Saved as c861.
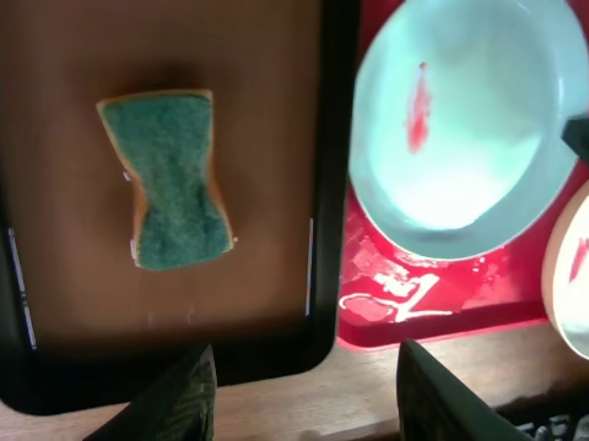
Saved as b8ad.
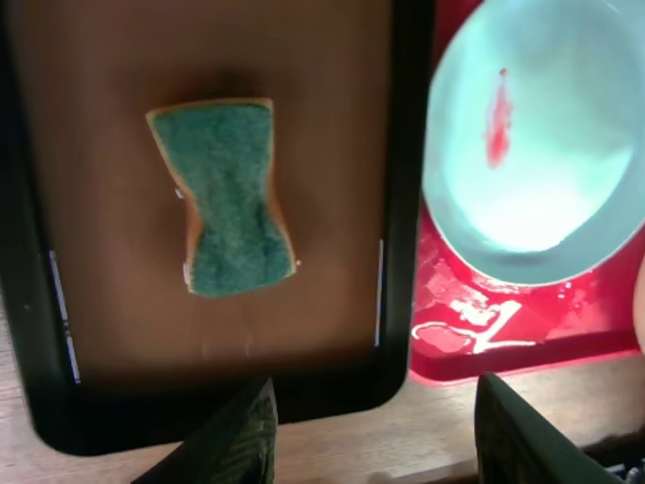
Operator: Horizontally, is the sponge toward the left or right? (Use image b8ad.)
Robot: Left
